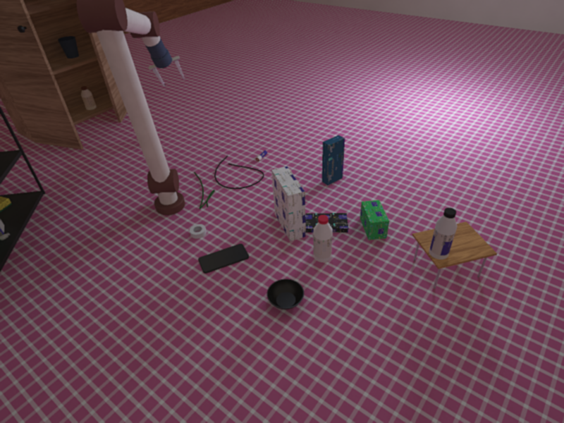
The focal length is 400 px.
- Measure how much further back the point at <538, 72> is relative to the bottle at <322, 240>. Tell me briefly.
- It's 1.17m deeper.
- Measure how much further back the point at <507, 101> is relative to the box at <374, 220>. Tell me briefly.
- It's 0.81m deeper.
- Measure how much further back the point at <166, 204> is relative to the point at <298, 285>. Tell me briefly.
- It's 0.32m deeper.
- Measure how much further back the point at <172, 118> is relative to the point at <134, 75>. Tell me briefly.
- It's 1.01m deeper.
